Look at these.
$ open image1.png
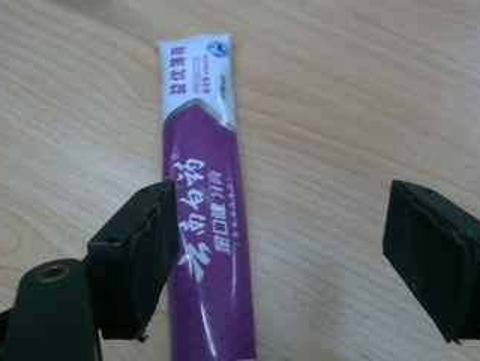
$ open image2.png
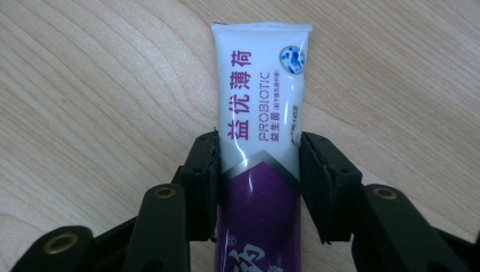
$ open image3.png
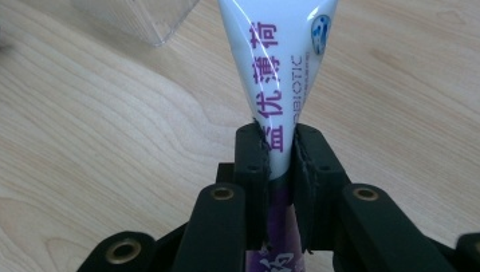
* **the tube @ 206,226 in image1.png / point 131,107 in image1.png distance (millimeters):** 91
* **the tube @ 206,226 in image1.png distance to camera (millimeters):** 127
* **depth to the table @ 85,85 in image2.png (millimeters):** 117
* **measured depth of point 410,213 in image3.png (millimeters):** 174
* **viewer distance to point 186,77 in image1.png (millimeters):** 166
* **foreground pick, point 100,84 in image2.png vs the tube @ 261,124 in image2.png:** tube @ 261,124 in image2.png
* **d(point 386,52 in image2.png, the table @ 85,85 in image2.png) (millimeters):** 147
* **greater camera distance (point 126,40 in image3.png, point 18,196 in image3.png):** point 126,40 in image3.png
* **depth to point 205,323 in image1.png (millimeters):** 114
